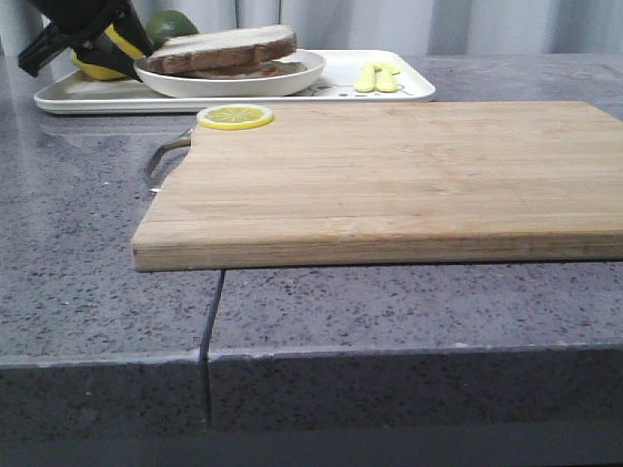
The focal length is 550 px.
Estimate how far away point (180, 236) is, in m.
0.250
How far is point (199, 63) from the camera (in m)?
0.511
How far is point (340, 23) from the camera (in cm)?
84.6
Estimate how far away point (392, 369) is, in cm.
21.2
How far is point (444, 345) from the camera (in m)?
0.210
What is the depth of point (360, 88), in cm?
56.2
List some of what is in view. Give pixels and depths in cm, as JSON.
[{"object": "yellow plastic knife", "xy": [384, 84], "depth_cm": 56.1}]
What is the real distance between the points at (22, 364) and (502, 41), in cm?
80.7
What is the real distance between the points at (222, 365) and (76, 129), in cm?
36.3
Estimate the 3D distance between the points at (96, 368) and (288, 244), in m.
0.095
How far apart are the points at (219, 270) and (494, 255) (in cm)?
13.1
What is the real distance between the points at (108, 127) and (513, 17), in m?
0.616
